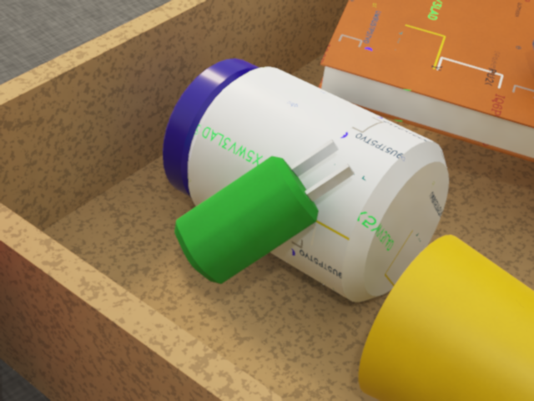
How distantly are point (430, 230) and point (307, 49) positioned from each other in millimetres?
173

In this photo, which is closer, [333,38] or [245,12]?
[333,38]

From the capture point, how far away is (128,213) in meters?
0.42

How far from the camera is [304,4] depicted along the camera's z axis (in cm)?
49.3

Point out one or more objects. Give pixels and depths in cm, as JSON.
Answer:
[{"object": "jar", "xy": [291, 127], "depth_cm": 35.5}]

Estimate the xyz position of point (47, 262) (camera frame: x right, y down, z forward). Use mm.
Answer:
(-70, 20, 289)

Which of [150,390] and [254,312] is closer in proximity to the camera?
[150,390]

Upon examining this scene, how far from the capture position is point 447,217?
0.42 meters

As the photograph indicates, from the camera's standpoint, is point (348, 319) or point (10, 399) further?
point (348, 319)

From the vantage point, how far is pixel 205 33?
1.434 feet

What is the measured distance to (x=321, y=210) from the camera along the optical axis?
0.34 metres

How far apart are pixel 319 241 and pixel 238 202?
4.0cm

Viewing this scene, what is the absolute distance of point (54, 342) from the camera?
31.0 cm

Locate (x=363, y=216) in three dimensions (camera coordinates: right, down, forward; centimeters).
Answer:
(3.5, 0.6, 33.3)

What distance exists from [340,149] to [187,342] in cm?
11.2

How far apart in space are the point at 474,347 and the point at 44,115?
0.20m

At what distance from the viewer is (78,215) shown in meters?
0.42

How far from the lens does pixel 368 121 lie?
0.36m
